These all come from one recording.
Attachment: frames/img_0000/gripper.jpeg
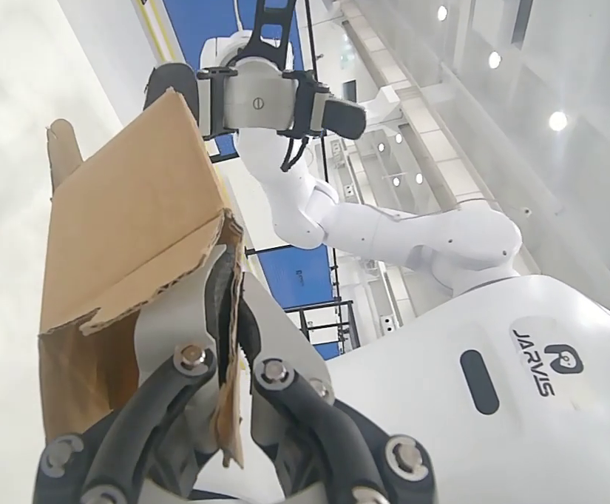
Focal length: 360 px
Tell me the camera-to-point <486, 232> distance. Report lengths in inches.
22.3
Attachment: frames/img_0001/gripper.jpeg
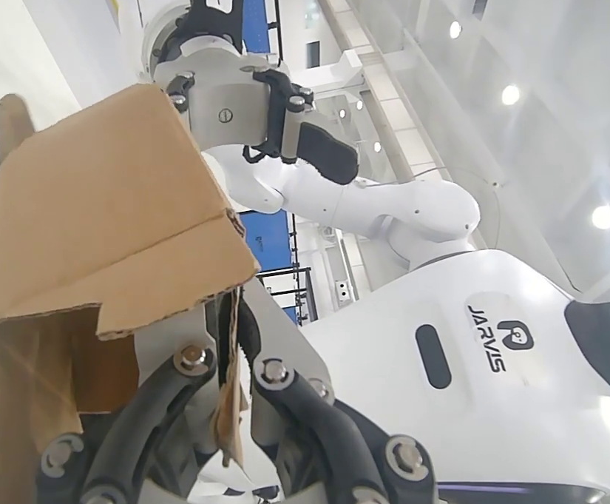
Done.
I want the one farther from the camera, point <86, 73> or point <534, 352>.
point <86, 73>
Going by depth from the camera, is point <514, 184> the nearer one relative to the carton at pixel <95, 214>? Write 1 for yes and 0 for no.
0
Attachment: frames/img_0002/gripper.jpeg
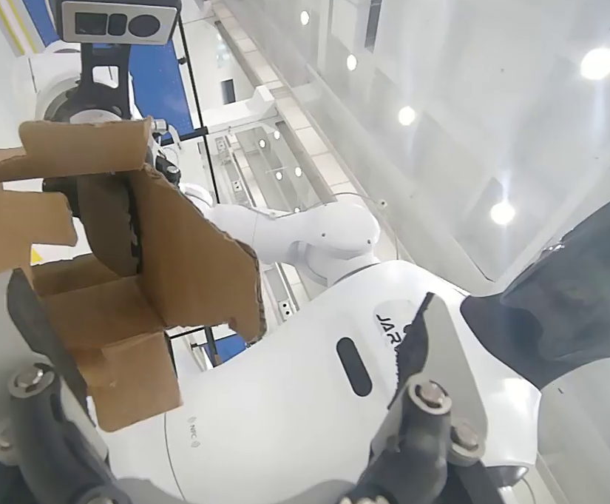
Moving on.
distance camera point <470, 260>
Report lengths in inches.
188.5
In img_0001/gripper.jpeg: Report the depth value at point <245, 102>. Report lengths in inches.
8.1
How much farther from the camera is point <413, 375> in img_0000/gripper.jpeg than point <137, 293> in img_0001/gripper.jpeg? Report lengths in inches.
14.1
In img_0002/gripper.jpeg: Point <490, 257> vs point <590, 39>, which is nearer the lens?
point <590, 39>
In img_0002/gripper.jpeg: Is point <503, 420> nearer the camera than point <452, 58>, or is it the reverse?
point <503, 420>
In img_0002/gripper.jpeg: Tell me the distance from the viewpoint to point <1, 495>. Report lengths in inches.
2.1
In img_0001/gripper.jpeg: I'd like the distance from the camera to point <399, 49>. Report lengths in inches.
234.4
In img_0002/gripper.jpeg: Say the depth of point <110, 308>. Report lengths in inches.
6.2
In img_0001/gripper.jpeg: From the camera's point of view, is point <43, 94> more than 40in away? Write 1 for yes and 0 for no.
0
